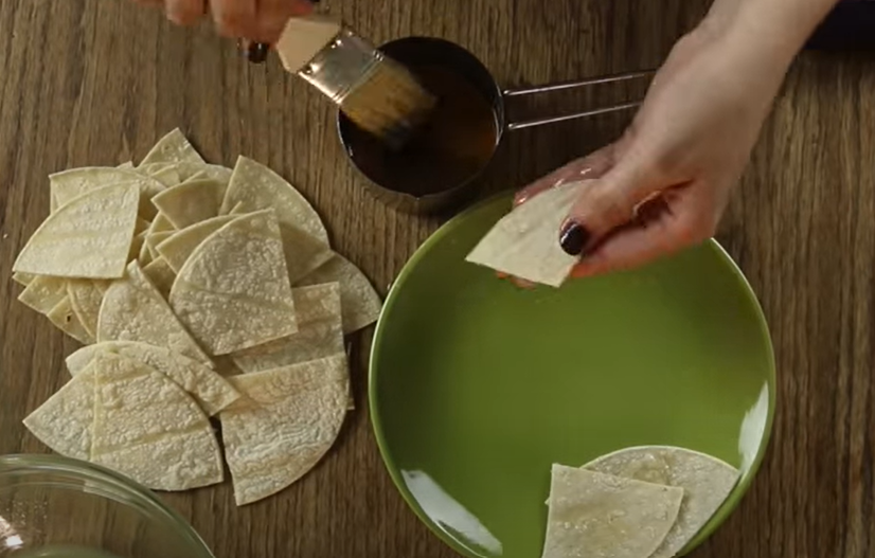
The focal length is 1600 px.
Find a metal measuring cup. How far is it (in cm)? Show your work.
Pixel: (489, 94)
Opposite edges: (347, 158), (650, 71)
Size in the image = sqrt((650 - 347)^2 + (158 - 71)^2) = 315 px
True size: about 17.5 cm
Depth = focal length * true size / size in the image = 1600 * 17.5 / 315 = 88.9 cm
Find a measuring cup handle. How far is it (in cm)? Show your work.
Pixel: (575, 86)
Opposite edges: (507, 124), (655, 72)
Size in the image = sqrt((655 - 507)^2 + (124 - 72)^2) = 157 px
True size: about 8.8 cm
Depth = focal length * true size / size in the image = 1600 * 8.8 / 157 = 89.7 cm
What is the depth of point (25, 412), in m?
0.908
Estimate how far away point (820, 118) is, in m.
0.915
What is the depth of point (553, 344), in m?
0.903
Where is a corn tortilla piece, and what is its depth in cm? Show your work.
Pixel: (167, 366)
Opposite edges: (78, 349), (237, 394)
Size in the image = sqrt((237 - 78)^2 + (394 - 349)^2) = 165 px
True size: about 9.1 cm
Depth = focal length * true size / size in the image = 1600 * 9.1 / 165 = 88.2 cm
